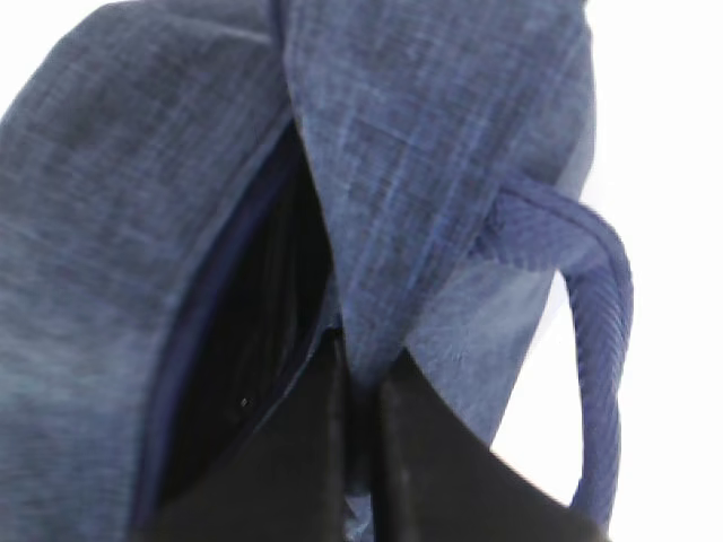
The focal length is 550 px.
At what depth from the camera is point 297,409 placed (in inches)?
3.34

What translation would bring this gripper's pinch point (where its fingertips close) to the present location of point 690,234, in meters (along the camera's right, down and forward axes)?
(0.135, -0.032, 0.108)

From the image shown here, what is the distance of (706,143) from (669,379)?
9.9cm

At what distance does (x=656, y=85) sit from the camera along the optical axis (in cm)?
23.4

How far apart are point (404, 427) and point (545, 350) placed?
0.201 meters

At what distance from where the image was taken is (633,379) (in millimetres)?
243

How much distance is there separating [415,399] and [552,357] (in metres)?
0.193

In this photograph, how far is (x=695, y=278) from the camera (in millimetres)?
229

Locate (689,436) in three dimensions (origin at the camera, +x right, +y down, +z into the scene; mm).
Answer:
(136, 78, 233)

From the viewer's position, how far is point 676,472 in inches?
9.29

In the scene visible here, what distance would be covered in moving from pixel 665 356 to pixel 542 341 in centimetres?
5.1

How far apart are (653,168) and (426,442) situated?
8.04 inches

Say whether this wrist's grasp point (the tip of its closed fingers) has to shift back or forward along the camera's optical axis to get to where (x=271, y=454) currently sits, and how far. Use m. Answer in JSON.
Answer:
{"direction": "back", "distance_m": 0.048}

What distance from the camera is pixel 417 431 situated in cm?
7.9

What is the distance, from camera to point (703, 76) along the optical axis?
22.5 centimetres

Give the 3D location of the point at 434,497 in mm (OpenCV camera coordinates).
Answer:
(8, 28, 63)

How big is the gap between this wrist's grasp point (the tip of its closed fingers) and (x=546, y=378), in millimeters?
170

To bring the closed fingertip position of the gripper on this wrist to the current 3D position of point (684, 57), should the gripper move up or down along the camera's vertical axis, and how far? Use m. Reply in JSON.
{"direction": "up", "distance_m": 0.105}

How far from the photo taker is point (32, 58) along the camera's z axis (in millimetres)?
480

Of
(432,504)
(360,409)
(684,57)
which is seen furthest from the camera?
(684,57)

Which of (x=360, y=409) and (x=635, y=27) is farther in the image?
(x=635, y=27)

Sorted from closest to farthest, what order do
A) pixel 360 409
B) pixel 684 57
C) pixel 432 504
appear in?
1. pixel 432 504
2. pixel 360 409
3. pixel 684 57

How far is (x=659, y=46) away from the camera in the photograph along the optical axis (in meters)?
0.233

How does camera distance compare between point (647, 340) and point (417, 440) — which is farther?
point (647, 340)

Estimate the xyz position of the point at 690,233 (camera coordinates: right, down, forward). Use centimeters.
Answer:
(13.4, -0.7, 22.9)
